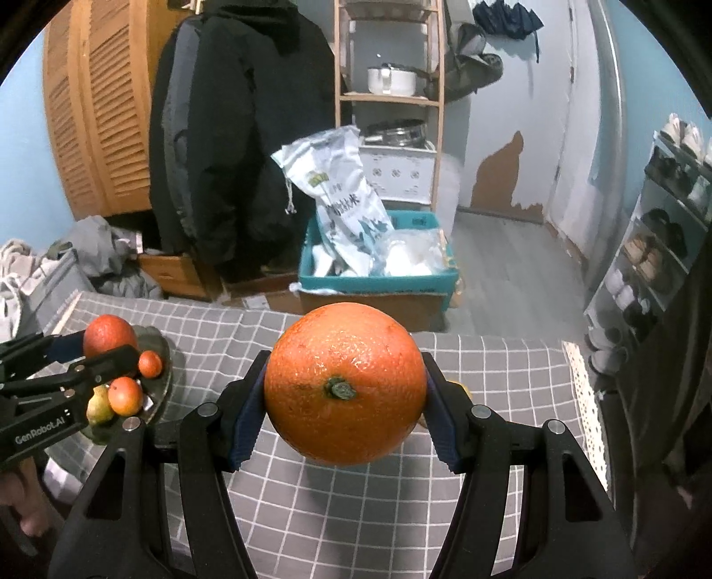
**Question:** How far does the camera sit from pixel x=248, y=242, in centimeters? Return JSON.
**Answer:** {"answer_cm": 76.6}

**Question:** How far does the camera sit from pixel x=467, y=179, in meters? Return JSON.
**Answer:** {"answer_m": 1.434}

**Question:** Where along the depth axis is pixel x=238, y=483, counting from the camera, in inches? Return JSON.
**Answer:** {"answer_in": 10.1}

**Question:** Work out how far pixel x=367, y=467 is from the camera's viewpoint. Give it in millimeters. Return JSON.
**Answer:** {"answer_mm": 289}

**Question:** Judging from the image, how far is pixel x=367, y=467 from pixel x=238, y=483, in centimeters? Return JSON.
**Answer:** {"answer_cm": 16.3}

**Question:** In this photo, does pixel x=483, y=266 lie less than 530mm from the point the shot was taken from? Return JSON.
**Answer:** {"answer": false}

